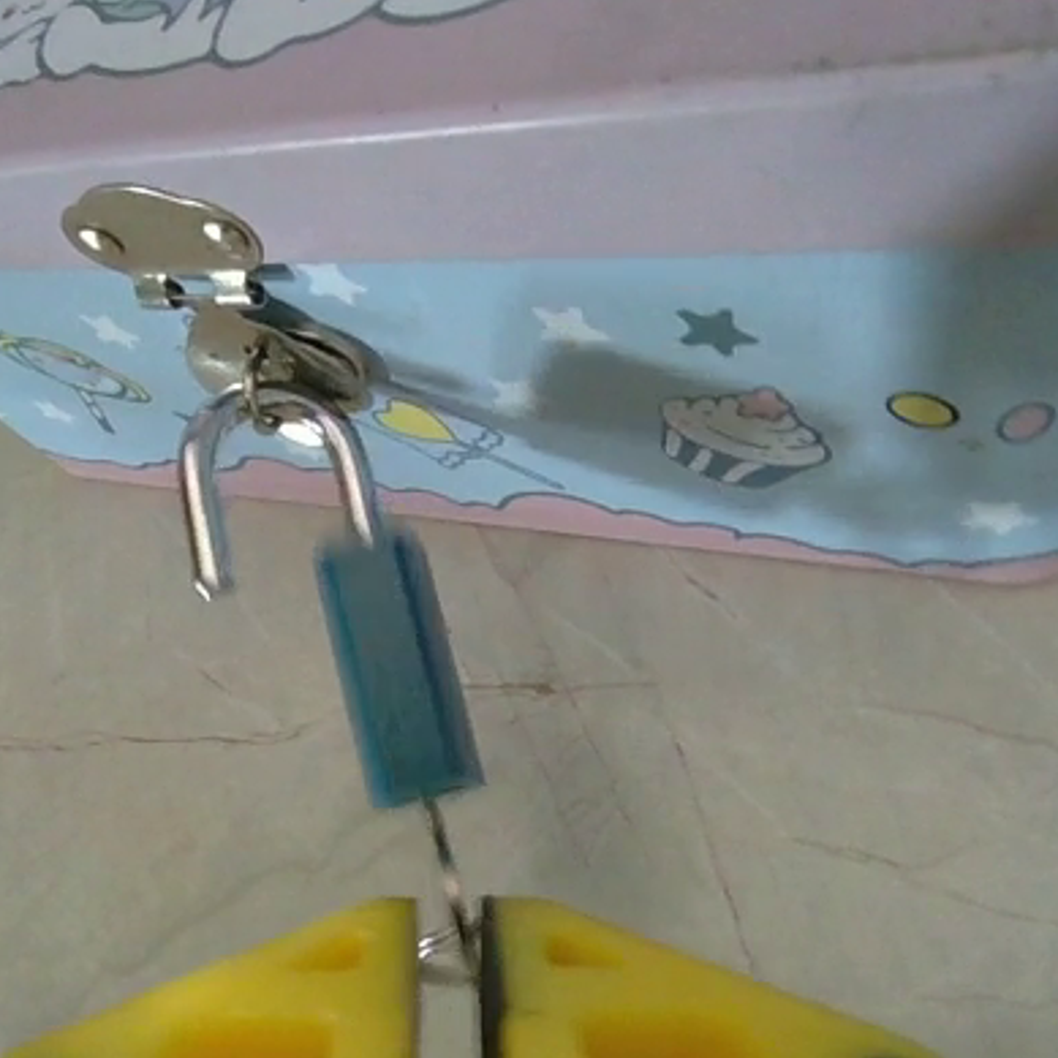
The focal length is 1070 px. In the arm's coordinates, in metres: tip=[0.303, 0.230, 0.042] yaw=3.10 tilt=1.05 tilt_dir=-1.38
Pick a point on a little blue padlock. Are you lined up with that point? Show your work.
Little blue padlock: pixel (398, 670)
Where the gripper would land, going straight down: (564, 1004)
Error right in the picture ≈ -0.001 m
Error up in the picture ≈ 0.023 m
Picture right, in the arm's axes = (cos(yaw), sin(yaw)) = (cos(3.10), sin(3.10)) = (-0.999, 0.042)
Picture up, in the arm's axes = (-sin(yaw), cos(yaw)) = (-0.042, -0.999)
Move = error right · picture right + error up · picture up = -0.001 · (-0.999, 0.042) + 0.023 · (-0.042, -0.999) = (0.000, -0.023) m
Target = tip + move = (0.303, 0.230) + (0.000, -0.023) = (0.303, 0.207) m
Length of the move = √(0.000² + (-0.023)²) = 0.023 m
Lined up (within 0.02 m)? 0.023 ≥ 0.02, so no
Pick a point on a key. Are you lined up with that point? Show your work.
Key: pixel (441, 860)
Where the gripper would land, going straight down: (564, 1004)
Error right in the picture ≈ -0.012 m
Error up in the picture ≈ 0.017 m
Picture right, in the arm's axes = (cos(yaw), sin(yaw)) = (cos(3.10), sin(3.10)) = (-0.999, 0.042)
Picture up, in the arm's axes = (-sin(yaw), cos(yaw)) = (-0.042, -0.999)
Move = error right · picture right + error up · picture up = -0.012 · (-0.999, 0.042) + 0.017 · (-0.042, -0.999) = (0.011, -0.017) m
Target = tip + move = (0.303, 0.230) + (0.011, -0.017) = (0.314, 0.213) m
Length of the move = √(0.011² + (-0.017)²) = 0.02025 m
Lined up (within 0.02 m)? 0.02025 ≥ 0.02, so no
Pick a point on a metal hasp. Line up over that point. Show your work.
Metal hasp: pixel (164, 235)
Where the gripper would land, going straight down: (564, 1004)
Error right in the picture ≈ -0.015 m
Error up in the picture ≈ 0.061 m
Picture right, in the arm's axes = (cos(yaw), sin(yaw)) = (cos(3.10), sin(3.10)) = (-0.999, 0.042)
Picture up, in the arm's axes = (-sin(yaw), cos(yaw)) = (-0.042, -0.999)
Move = error right · picture right + error up · picture up = -0.015 · (-0.999, 0.042) + 0.061 · (-0.042, -0.999) = (0.012, -0.062) m
Target = tip + move = (0.303, 0.230) + (0.012, -0.062) = (0.315, 0.168) m
Length of the move = √(0.012² + (-0.062)²) = 0.063 m
Lined up already (within 0.02 m)? 0.063 ≥ 0.02, so no
